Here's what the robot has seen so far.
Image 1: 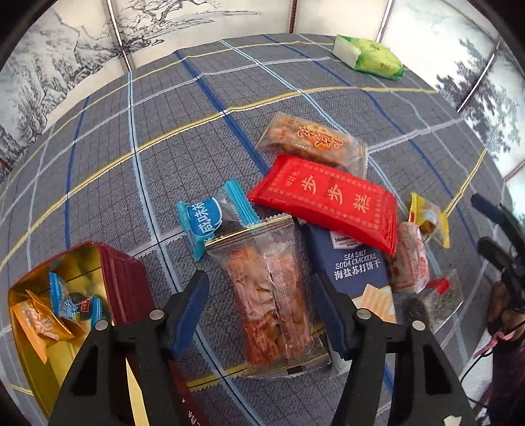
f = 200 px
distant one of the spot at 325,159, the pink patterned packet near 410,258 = The spot at 325,159.
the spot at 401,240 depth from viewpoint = 11.9 cm.
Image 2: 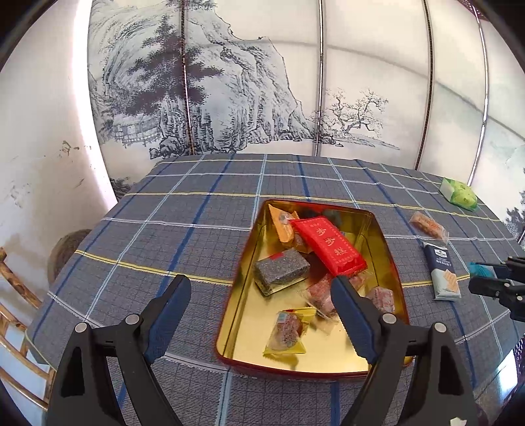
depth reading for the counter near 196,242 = 30.4 cm.
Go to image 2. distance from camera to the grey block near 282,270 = 22.6 cm.
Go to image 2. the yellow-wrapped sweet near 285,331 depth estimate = 17.1 cm.
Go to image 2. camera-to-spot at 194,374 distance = 14.9 cm.
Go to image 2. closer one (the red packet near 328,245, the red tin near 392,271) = The red tin.
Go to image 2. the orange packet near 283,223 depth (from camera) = 27.9 cm.
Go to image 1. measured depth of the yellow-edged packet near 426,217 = 13.6 cm.
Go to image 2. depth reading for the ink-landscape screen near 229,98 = 62.5 cm.
